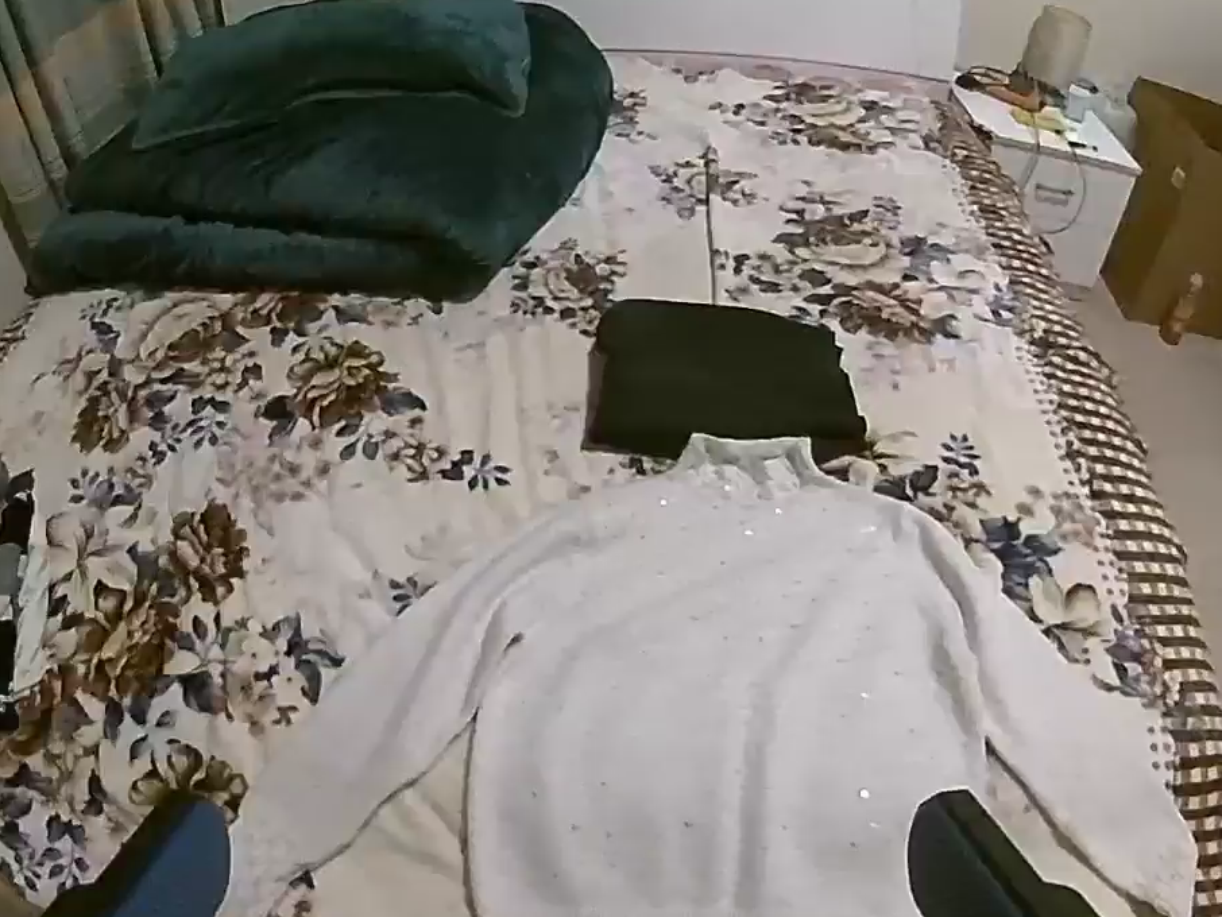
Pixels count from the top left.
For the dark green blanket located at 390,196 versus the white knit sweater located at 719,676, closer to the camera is the white knit sweater.
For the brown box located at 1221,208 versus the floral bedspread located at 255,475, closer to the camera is the floral bedspread.
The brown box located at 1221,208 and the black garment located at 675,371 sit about 65.6 inches from each other.
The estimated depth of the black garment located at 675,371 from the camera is 36.4 inches.
